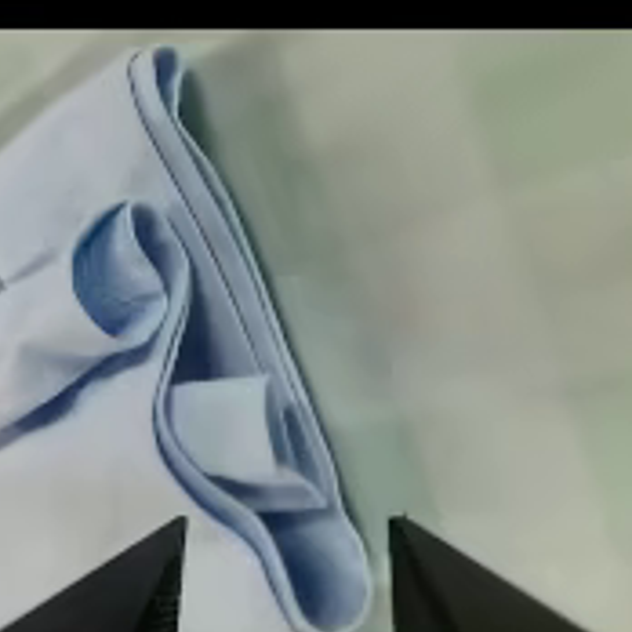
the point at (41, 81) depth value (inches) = 10.3
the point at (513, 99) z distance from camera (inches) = 7.1
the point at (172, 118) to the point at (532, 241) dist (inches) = 4.1
